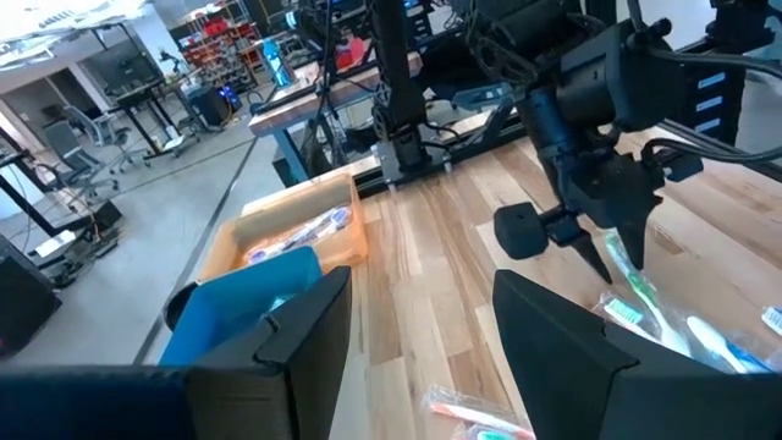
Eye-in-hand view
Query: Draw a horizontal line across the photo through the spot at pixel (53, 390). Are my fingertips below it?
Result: no
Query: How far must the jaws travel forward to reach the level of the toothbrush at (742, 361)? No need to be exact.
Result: 0.14 meters
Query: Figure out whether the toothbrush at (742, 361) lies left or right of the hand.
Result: right
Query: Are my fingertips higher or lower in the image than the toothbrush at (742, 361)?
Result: higher
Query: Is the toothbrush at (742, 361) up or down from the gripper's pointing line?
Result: down
